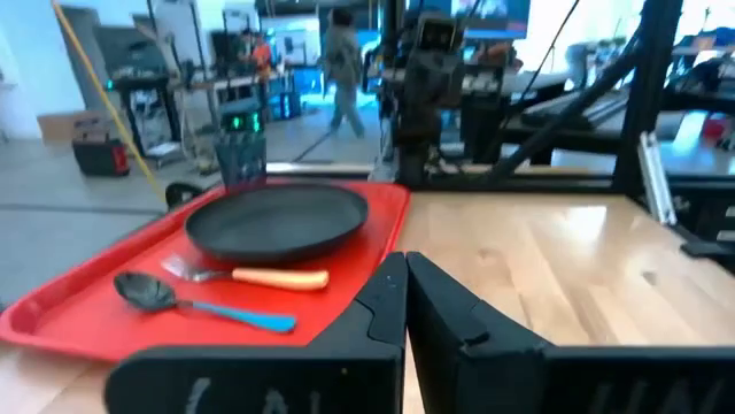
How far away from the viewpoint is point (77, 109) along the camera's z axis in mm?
5167

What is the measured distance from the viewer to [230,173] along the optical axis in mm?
629

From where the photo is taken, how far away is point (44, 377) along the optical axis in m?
0.311

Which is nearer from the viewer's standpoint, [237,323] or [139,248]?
[237,323]

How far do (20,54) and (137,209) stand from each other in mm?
3553

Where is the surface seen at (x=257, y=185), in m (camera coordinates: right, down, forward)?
(-0.197, -0.045, 0.650)

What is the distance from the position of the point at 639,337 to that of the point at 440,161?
1.612 ft

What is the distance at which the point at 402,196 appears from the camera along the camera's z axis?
62.8 centimetres

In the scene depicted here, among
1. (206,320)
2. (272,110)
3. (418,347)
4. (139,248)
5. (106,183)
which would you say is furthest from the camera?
(272,110)

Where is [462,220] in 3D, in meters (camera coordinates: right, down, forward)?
(0.140, 0.014, 0.569)

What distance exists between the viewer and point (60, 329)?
0.362 meters

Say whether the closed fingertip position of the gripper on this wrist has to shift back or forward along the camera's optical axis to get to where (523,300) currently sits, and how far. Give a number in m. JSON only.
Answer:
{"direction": "forward", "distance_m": 0.267}

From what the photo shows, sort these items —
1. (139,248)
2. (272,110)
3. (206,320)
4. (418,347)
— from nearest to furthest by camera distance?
(418,347), (206,320), (139,248), (272,110)

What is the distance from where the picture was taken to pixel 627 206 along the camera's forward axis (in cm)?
58.5

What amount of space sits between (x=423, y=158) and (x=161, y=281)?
45.4cm

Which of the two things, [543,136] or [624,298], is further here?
[543,136]

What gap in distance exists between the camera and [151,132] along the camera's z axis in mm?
4280

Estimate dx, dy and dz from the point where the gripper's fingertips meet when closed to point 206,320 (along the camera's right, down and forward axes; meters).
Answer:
(-0.174, 0.090, 0.261)

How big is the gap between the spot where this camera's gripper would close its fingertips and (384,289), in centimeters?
3.0

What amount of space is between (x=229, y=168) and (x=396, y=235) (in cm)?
32.2

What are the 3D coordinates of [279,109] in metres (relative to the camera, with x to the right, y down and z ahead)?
(-1.275, -1.420, 5.211)

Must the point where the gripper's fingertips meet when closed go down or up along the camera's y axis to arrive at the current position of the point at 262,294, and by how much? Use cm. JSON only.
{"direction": "down", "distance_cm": 7.2}

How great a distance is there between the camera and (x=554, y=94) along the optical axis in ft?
3.517

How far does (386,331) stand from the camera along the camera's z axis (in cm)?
6.3

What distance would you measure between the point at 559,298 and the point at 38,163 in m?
6.227

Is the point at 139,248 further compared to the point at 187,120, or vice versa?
the point at 187,120

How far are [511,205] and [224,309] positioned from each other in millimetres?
462
